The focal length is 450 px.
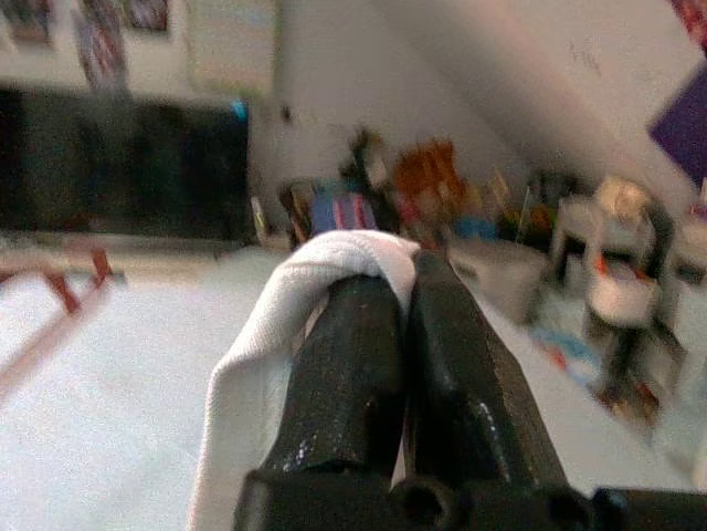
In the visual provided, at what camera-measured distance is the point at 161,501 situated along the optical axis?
330mm

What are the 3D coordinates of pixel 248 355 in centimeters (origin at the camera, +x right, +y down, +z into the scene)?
(-1.8, 1.6, 7.9)

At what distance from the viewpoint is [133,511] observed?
0.321m

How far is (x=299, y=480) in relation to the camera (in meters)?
0.065

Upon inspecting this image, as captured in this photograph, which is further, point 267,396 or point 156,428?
point 156,428

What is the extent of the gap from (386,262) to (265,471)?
0.126ft

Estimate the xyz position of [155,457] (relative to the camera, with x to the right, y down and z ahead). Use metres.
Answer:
(-0.163, 0.162, 0.371)

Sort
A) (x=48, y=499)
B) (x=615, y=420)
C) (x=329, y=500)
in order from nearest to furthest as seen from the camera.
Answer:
(x=329, y=500) → (x=48, y=499) → (x=615, y=420)

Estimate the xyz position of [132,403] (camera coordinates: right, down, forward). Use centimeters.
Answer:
(-21.3, 13.6, 43.3)

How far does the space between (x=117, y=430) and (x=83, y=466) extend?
0.139 ft

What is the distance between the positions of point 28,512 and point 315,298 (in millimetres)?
359

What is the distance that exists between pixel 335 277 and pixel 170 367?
18.69 inches

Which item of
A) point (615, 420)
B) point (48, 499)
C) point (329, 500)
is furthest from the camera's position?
point (615, 420)

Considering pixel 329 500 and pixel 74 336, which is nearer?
pixel 329 500

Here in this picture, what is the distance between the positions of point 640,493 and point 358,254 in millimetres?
55

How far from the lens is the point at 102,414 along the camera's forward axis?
413mm

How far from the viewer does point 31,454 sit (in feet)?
1.186

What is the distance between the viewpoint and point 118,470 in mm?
354

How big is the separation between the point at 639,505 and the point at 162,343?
1.820ft

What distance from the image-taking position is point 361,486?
0.064 meters

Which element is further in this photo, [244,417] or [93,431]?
[93,431]

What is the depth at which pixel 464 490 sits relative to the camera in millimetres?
68

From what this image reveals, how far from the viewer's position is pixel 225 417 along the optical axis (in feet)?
0.266
